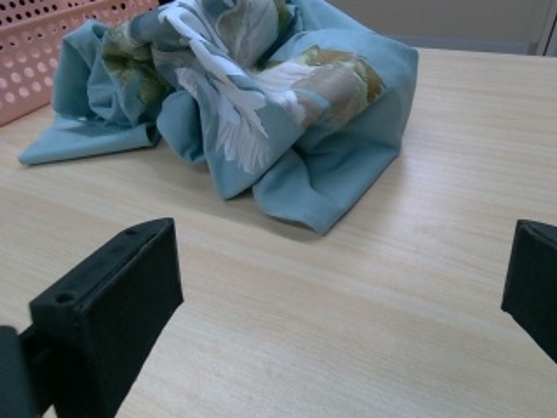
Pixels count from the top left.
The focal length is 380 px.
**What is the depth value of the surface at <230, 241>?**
around 24.0 cm

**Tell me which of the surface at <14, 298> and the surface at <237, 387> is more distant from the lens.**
the surface at <14, 298>

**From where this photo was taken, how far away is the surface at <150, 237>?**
around 8.5 cm

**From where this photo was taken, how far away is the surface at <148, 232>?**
around 8.7 cm

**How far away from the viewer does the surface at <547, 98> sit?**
around 34.4 cm

